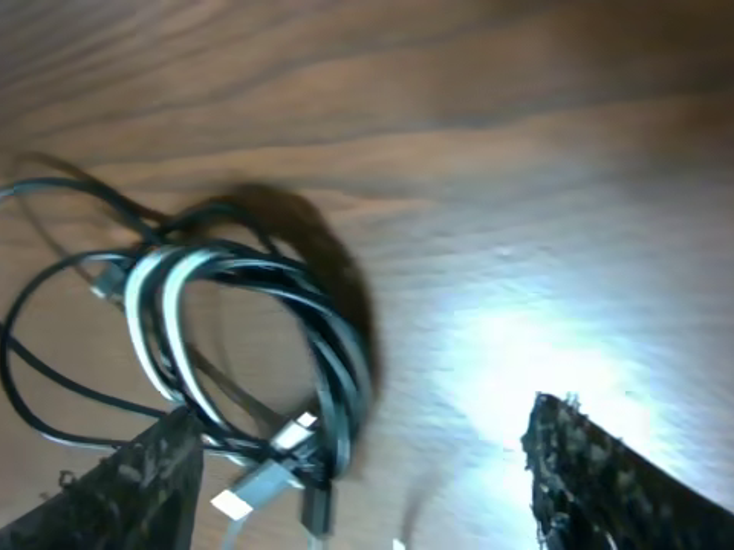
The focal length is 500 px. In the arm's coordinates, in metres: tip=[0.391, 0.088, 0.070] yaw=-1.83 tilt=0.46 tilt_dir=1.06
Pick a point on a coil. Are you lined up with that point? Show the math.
Coil: at (234, 344)
Going straight down, the gripper lands at: (459, 310)
Offset right in the image ~ -0.097 m
Offset up in the image ~ -0.035 m
Image right, in the arm's axes = (cos(yaw), sin(yaw)) = (cos(-1.83), sin(-1.83)) = (-0.256, -0.967)
Image up, in the arm's axes = (-sin(yaw), cos(yaw)) = (0.967, -0.256)
Move = offset right * image right + offset up * image up = -0.097 * (-0.256, -0.967) + (-0.035) * (0.967, -0.256) = (-0.009, 0.103) m
Target = tip + move = (0.391, 0.088) + (-0.009, 0.103) = (0.382, 0.191) m
Distance to move = sqrt((-0.009)**2 + 0.103**2) = 0.103 m
Lined up (within 0.02 m)? 0.103 >= 0.02, so no
